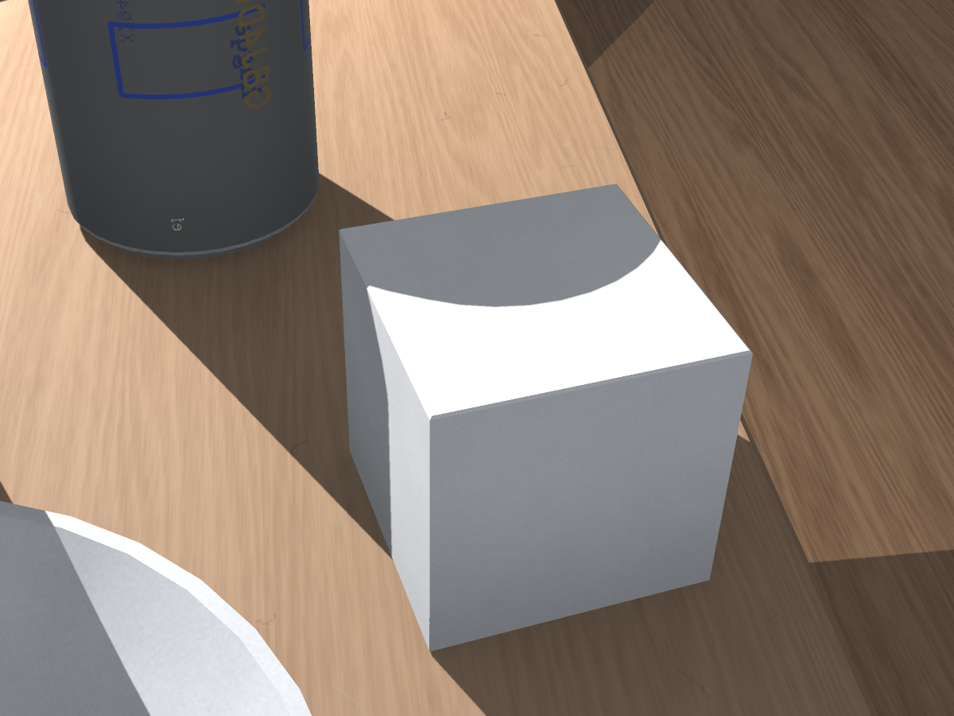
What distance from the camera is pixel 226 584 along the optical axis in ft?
0.839

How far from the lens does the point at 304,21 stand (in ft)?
1.065

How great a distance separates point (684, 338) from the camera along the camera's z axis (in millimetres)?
226

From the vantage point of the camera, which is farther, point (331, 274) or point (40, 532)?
point (331, 274)

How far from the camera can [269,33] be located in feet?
1.021

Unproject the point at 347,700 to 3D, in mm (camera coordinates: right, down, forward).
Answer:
(-23, 60, 235)

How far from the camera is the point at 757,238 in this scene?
208.1 cm

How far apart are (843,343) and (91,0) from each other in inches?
66.60

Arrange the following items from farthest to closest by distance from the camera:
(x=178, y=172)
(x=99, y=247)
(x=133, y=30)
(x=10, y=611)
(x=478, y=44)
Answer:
(x=478, y=44) → (x=99, y=247) → (x=178, y=172) → (x=133, y=30) → (x=10, y=611)

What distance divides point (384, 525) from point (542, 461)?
0.169ft

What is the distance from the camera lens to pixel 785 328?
190.0 centimetres

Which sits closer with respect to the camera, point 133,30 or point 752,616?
point 752,616

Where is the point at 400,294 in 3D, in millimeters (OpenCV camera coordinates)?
(-13, -11, 234)

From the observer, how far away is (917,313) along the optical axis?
76.19 inches

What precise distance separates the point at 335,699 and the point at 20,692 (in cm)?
5.3

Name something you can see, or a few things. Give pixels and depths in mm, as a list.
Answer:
- block (537, 409): 215 mm

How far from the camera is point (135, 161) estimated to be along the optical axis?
1.043 feet

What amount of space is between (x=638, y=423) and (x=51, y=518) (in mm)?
104
